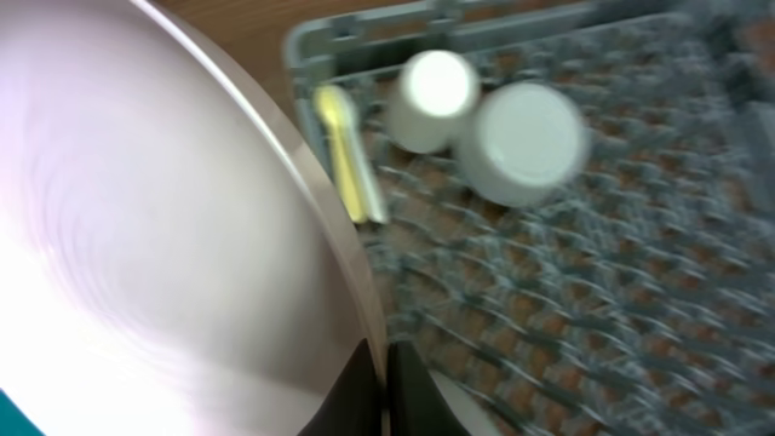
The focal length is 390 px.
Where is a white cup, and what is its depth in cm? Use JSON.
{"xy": [523, 147], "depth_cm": 34.0}
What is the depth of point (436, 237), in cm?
40.8
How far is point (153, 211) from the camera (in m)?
0.113
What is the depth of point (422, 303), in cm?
39.6
